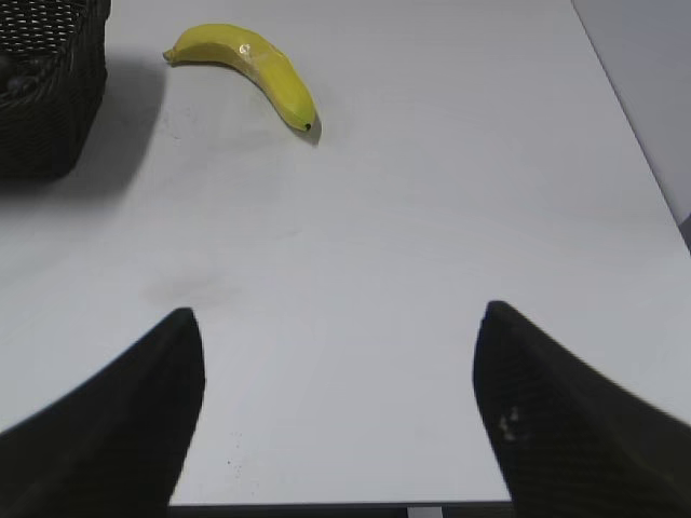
1. Is the gripper pointing at the banana near (251, 67) tightly enough, meaning within 4 cm? Yes or no?
no
2. Along the approach vector, what's the offset from the TCP to the banana near (251, 67)? [cm]
40.0 cm along the approach axis.
